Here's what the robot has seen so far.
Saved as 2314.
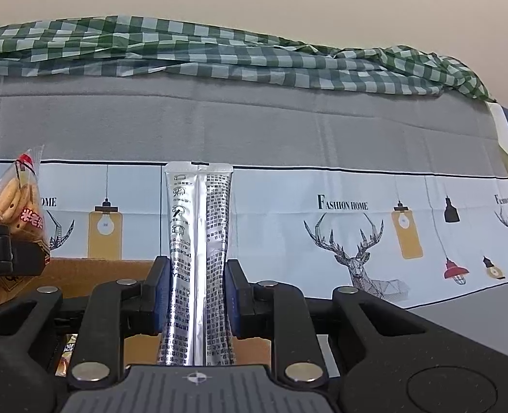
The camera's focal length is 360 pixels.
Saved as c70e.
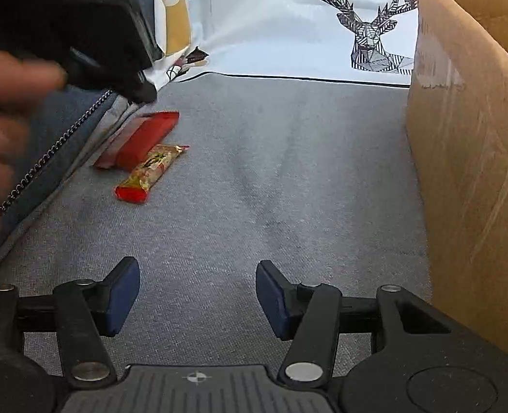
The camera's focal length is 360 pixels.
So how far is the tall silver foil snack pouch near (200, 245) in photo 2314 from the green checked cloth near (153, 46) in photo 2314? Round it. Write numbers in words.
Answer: Sixty centimetres.
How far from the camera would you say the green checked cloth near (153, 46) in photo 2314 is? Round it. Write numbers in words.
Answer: Sixty-one centimetres.
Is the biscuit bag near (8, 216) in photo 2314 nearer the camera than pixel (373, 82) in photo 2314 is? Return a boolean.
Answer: True
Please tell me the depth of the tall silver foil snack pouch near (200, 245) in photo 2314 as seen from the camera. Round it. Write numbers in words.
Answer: Thirteen centimetres.
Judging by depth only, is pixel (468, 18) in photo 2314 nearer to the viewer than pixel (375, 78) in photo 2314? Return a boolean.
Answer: False
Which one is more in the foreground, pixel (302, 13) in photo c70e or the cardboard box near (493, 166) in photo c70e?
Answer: The cardboard box near (493, 166) in photo c70e.
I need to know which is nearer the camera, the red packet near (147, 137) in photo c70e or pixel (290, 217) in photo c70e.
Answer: Pixel (290, 217) in photo c70e.
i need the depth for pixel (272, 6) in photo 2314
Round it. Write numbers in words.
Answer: Eighty-one centimetres.
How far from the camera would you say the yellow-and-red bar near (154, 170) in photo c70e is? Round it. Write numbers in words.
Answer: Twenty-seven centimetres.
